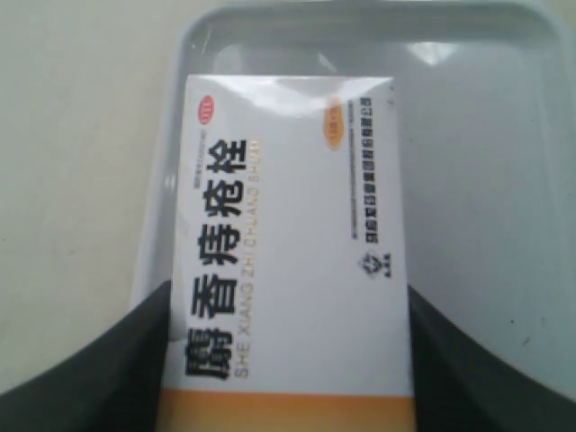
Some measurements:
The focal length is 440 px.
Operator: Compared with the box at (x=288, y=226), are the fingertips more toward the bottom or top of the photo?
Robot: Bottom
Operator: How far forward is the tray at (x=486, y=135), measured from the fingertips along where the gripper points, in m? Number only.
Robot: 0.10
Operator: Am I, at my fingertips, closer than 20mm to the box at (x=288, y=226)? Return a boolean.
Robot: False
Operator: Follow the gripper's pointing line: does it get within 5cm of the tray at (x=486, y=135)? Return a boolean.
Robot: False
